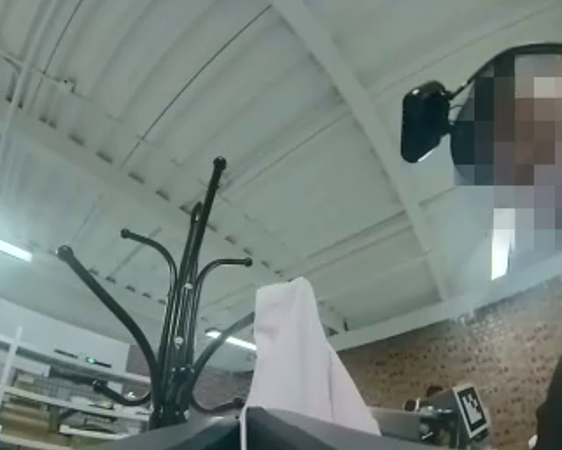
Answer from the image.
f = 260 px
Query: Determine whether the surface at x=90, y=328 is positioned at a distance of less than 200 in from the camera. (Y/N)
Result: Y
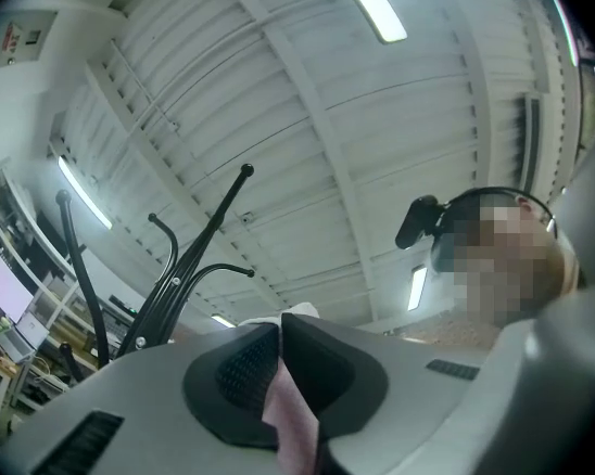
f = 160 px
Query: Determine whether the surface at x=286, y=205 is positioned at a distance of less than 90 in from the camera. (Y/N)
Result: Y
